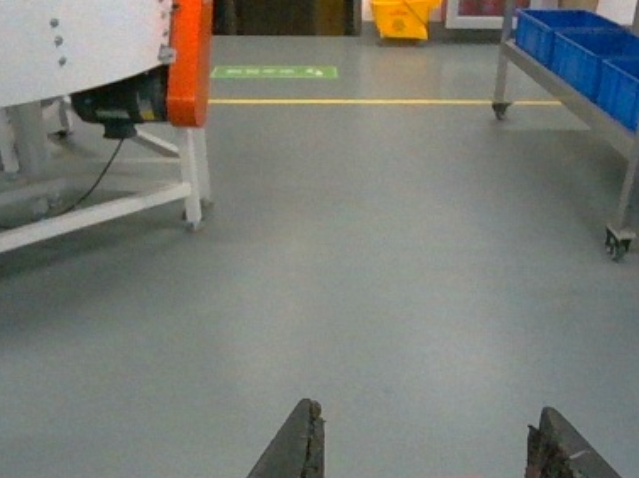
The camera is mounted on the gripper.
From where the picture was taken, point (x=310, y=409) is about 9 cm away.
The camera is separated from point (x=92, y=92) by 207 cm.
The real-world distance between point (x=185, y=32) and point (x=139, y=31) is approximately 17 cm.
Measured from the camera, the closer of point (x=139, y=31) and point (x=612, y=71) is point (x=139, y=31).
